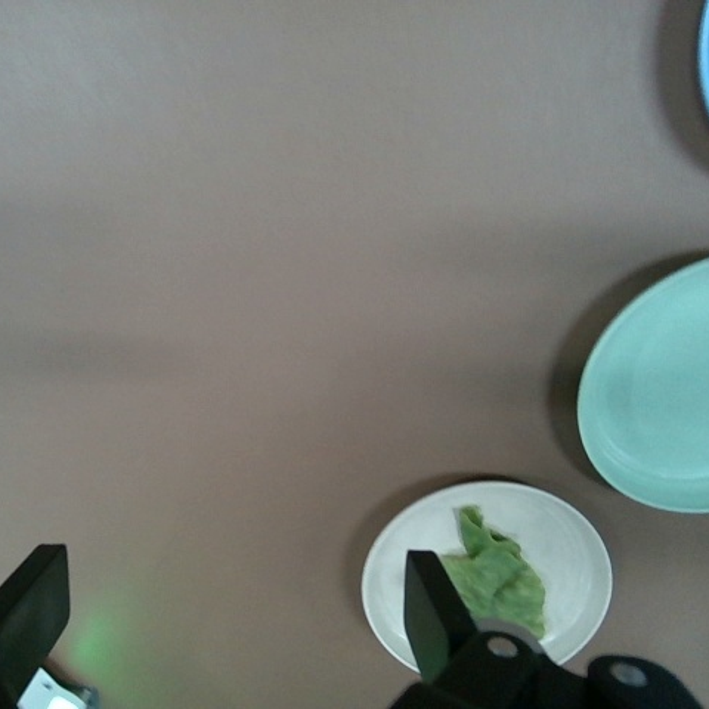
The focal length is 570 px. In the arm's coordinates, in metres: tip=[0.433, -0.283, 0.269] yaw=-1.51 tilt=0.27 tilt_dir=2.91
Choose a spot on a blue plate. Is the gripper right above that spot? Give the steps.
Blue plate: at (660, 380)
Spot straight below the gripper: (288, 319)
Error right in the image ≈ 0.268 m
Error up in the image ≈ -0.041 m
Image right, in the arm's axes = (cos(yaw), sin(yaw)) = (cos(-1.51), sin(-1.51)) = (0.061, -0.998)
Image up, in the arm's axes = (-sin(yaw), cos(yaw)) = (0.998, 0.061)
Move = error right × image right + error up × image up = 0.268 × (0.061, -0.998) + (-0.041) × (0.998, 0.061) = (-0.025, -0.270) m
New position = tip + move = (0.433, -0.283) + (-0.025, -0.270) = (0.408, -0.553) m
Length of the move = √((-0.025)² + (-0.270)²) = 0.271 m
Lined up (within 0.02 m)? 0.271 ≥ 0.02, so no
